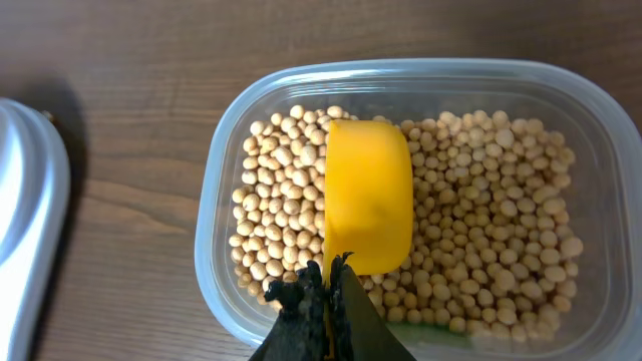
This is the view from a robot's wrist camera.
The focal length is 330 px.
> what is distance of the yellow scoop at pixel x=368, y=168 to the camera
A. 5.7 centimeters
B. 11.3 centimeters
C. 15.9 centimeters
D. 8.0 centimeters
B.
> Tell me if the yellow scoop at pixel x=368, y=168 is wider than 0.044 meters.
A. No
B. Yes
A.
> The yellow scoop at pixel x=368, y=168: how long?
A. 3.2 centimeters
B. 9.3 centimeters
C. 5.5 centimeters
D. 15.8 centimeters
C.
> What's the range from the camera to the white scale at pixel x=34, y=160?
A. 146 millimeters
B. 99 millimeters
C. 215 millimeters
C.
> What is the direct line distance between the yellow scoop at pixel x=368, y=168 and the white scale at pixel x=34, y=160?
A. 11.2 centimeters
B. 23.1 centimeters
B.
